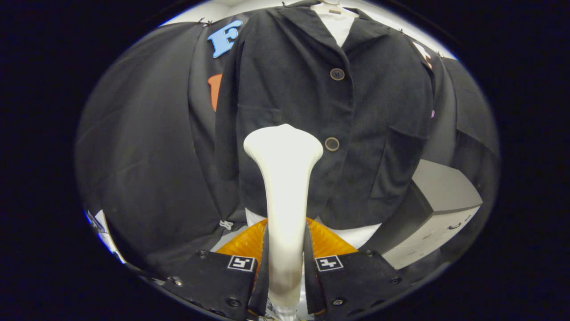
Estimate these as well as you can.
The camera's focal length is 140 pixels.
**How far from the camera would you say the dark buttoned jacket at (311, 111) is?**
7.1 in

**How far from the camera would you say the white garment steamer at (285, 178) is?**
4.8 in

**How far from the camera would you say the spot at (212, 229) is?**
34.4 in

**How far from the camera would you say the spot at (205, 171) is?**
30.1 in

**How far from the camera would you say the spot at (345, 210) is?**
9.0 in

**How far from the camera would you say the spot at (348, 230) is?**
9.7 in

